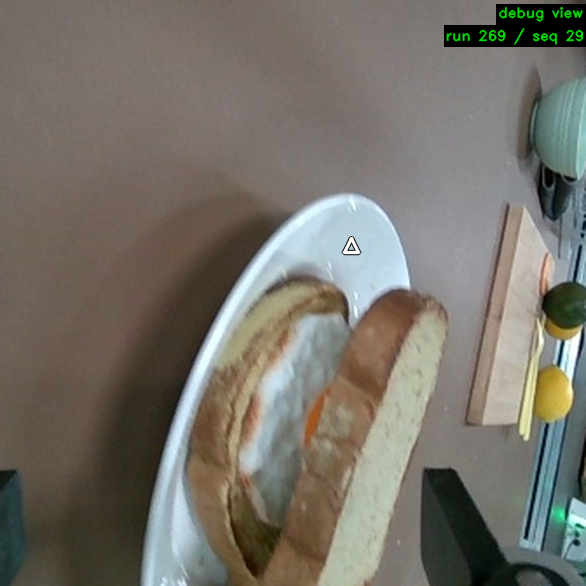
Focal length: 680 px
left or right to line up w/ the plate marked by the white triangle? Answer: right
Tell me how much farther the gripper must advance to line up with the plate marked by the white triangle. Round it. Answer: 15 centimeters
